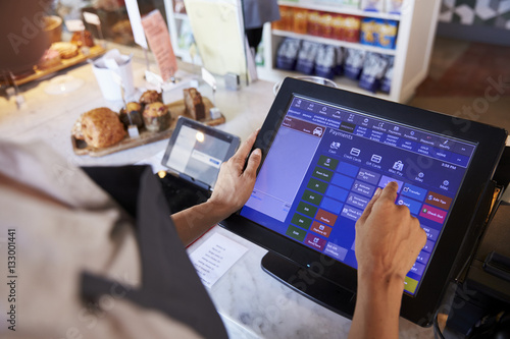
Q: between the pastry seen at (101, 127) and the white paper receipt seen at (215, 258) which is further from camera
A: The pastry
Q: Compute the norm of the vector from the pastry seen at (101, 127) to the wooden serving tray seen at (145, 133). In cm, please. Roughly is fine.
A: 11 cm
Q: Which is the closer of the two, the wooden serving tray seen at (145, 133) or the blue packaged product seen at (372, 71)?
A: The wooden serving tray
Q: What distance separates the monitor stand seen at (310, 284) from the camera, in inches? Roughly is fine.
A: 37 in
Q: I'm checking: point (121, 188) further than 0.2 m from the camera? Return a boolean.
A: True
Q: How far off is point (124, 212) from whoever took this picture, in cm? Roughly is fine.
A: 54 cm
